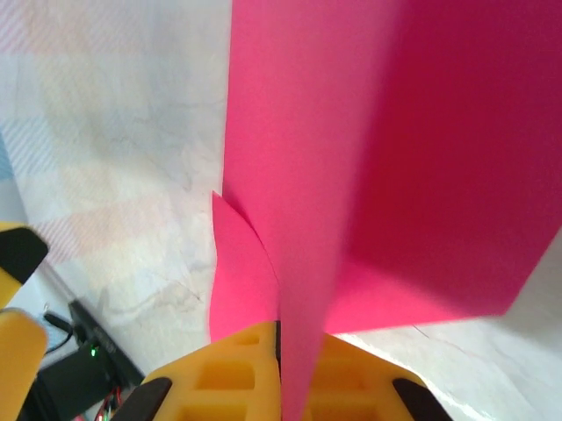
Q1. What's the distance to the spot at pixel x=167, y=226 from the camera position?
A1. 203 millimeters or so.

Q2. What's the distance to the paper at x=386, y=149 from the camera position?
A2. 91 millimeters or so.

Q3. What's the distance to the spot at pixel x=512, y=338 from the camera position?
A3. 89 millimeters or so.

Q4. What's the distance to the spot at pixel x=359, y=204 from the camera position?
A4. 101 millimeters or so.

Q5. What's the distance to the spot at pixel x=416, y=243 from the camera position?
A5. 93 millimeters or so.

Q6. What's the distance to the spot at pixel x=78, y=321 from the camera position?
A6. 414 millimeters or so.

